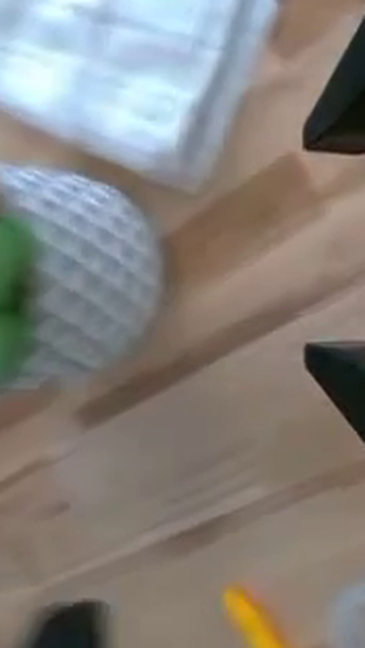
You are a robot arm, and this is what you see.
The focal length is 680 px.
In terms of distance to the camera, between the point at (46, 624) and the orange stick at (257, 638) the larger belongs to the orange stick at (257, 638).
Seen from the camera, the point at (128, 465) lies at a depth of 0.475 m.
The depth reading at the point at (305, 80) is 0.381 m.
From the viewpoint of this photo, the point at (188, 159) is 0.403 m away.
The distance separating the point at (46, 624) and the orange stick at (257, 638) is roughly 0.229 m.
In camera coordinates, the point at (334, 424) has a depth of 0.396 m.
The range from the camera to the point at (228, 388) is 0.428 m.
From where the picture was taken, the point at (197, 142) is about 0.403 m away.
